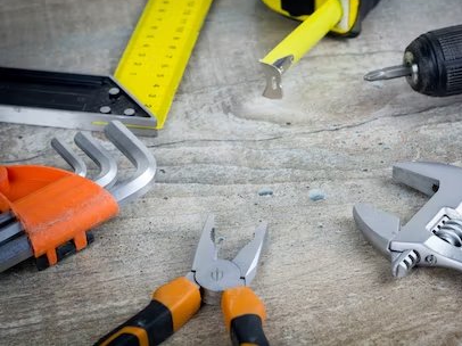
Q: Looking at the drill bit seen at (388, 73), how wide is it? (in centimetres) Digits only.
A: 0.7
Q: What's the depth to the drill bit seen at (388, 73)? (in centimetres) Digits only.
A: 79.6
